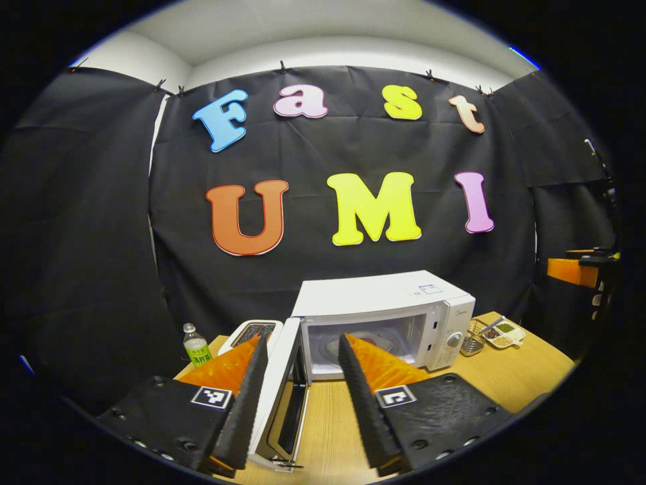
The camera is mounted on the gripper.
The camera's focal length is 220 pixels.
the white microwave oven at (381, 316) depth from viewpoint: 39 cm
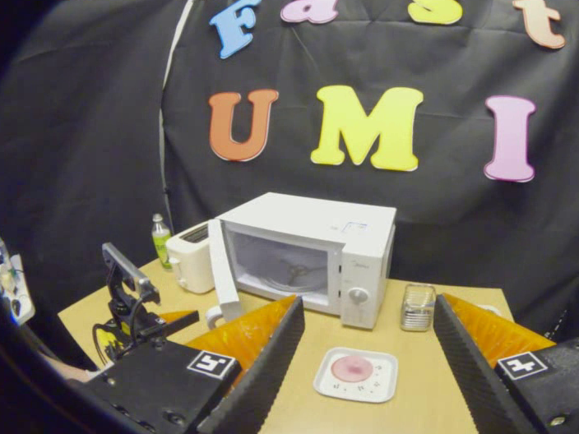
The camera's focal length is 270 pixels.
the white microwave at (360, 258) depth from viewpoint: 48 cm
